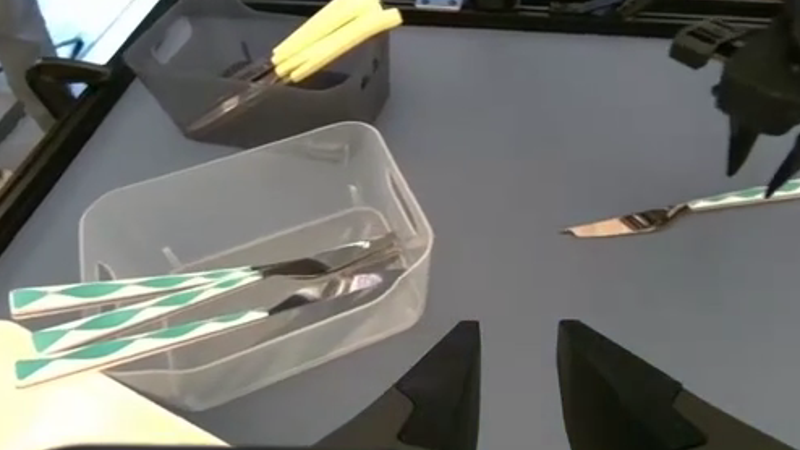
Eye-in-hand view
**Assuming the fingertips can cover 20 cm in a straight line, is the green-and-white patterned handle near (101,355) too far for them to reach? Format: JSON**
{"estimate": true}

**is the gripper right of the green-and-white striped handle near (72,334)? Format: JSON**
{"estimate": true}

